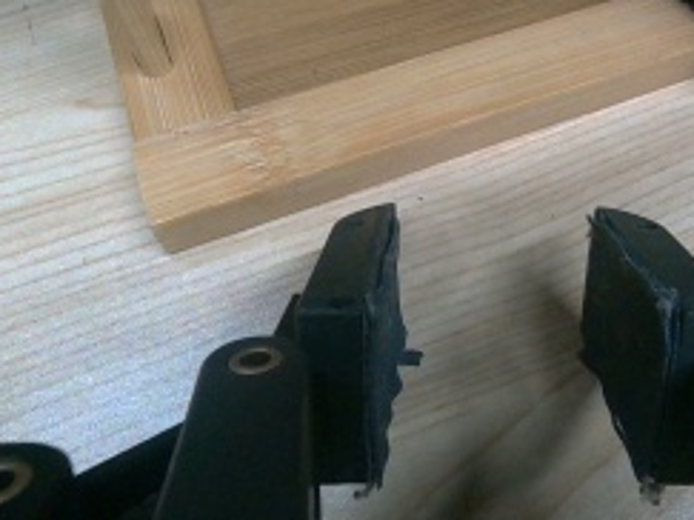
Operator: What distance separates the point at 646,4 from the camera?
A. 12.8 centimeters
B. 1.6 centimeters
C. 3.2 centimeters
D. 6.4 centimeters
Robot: A.
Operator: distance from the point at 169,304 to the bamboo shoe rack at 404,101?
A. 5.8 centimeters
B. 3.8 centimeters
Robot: A.
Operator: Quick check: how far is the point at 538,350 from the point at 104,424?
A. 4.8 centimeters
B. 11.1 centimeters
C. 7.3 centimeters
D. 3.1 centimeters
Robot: C.
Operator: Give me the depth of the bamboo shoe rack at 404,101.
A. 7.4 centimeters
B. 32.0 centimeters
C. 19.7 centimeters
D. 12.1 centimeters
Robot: D.
